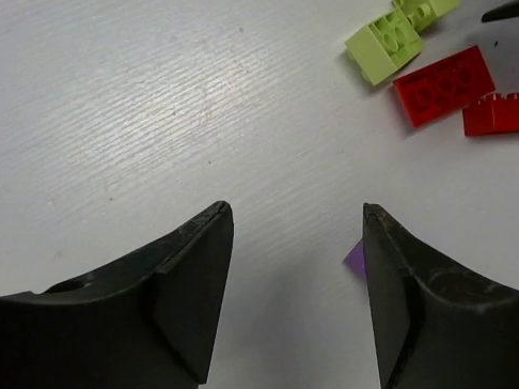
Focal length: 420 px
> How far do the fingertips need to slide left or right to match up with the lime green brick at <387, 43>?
Laterally, the lime green brick at <387, 43> lies away from the gripper tips by 0.051 m to the right.
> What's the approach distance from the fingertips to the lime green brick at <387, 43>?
Along the gripper's pointing direction, the lime green brick at <387, 43> lies ahead of the fingertips by 0.139 m.
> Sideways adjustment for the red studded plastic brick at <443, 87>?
Relative to the jaws, the side-to-side position of the red studded plastic brick at <443, 87> is 0.088 m to the right.
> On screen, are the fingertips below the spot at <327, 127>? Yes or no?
Yes.
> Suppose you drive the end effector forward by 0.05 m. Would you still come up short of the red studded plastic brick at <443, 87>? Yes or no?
Yes
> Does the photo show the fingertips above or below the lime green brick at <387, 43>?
The fingertips appear below the lime green brick at <387, 43> in the photo.
